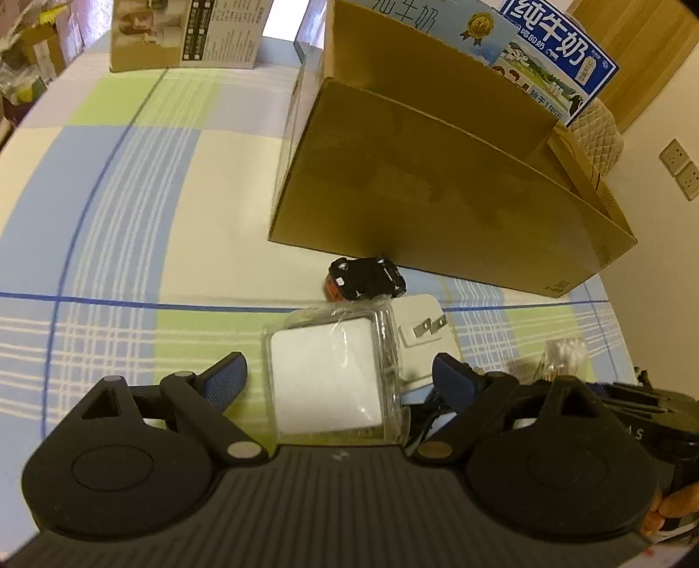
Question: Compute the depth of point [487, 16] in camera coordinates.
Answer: 12 inches

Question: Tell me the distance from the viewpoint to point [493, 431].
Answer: 3 inches

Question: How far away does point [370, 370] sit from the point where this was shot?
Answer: 6 inches

